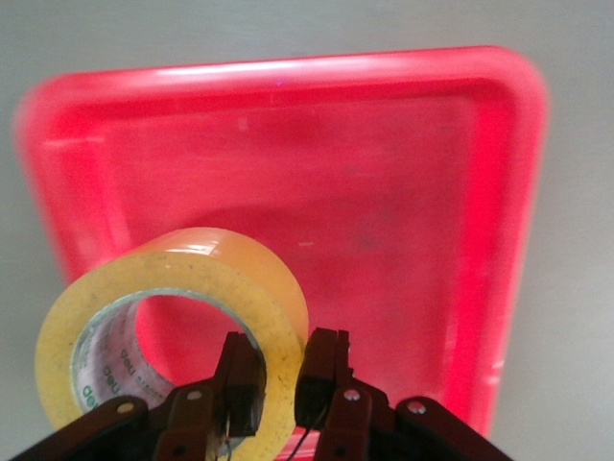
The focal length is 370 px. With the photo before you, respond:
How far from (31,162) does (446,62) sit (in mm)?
211

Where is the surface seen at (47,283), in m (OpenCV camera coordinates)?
(-0.173, 0.034, 0.243)

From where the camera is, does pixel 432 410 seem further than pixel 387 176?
No

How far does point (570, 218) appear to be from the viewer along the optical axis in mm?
244

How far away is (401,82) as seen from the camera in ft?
0.617

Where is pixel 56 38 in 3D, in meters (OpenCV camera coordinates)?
(-0.130, -0.099, 0.189)

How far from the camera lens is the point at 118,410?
0.098m

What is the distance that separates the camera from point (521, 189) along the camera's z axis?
0.206 metres

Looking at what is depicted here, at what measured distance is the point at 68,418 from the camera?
0.461 feet

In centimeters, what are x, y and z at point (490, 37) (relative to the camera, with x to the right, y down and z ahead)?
(9.9, -10.5, 20.0)

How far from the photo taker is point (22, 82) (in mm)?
196

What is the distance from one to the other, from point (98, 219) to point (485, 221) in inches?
9.10

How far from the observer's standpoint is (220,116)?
0.677 ft

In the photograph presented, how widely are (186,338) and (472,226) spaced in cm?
21.0

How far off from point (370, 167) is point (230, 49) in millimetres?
101

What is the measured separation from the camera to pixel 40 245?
0.233 meters

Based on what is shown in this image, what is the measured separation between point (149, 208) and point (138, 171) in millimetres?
23

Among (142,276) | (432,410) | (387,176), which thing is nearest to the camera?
(432,410)

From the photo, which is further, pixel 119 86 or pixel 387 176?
pixel 387 176

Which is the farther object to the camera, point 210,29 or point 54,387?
point 210,29

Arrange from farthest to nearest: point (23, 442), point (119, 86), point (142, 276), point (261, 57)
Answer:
point (23, 442) → point (261, 57) → point (119, 86) → point (142, 276)

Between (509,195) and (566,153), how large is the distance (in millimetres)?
56

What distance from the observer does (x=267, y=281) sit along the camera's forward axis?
137 mm
